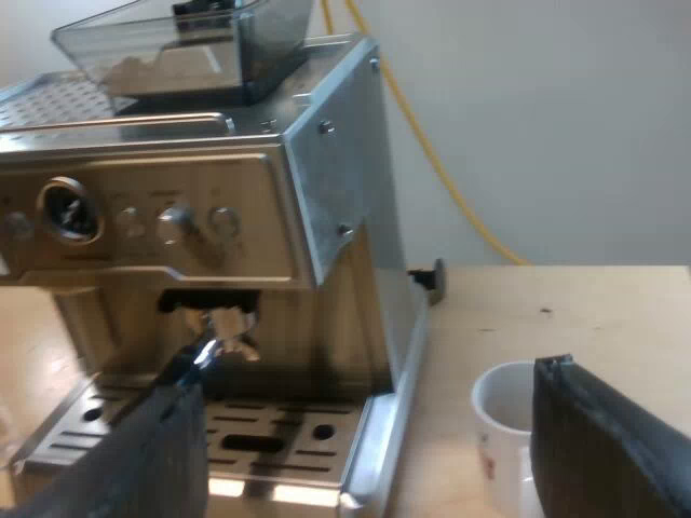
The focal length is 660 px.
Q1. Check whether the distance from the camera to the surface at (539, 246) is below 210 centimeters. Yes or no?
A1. yes

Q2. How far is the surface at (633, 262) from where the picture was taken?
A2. The surface at (633, 262) sits about 129.4 centimeters away.

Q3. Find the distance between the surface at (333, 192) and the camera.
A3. Somewhere near 43.6 centimeters.

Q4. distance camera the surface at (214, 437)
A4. 55.4 centimeters or so.

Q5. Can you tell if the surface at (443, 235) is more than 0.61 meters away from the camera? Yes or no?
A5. yes

